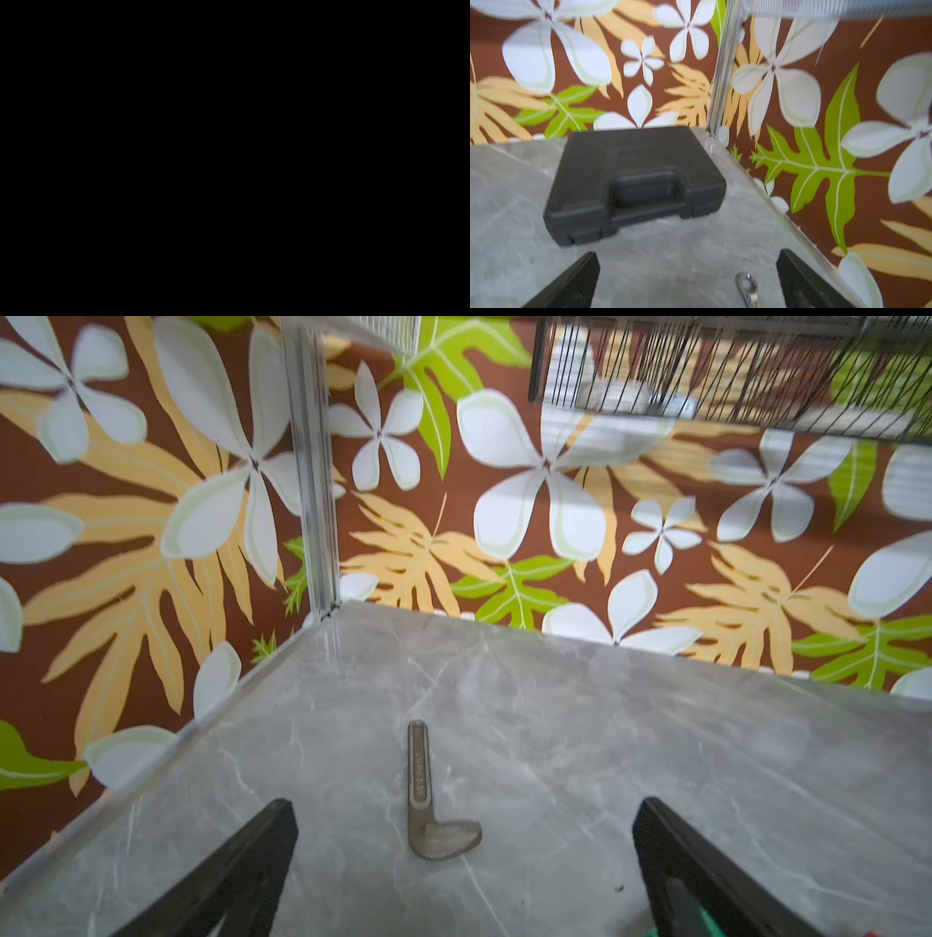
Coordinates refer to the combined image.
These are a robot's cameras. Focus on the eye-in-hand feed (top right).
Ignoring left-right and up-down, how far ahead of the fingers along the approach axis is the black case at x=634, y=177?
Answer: 5.9 inches
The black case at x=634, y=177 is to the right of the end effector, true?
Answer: No
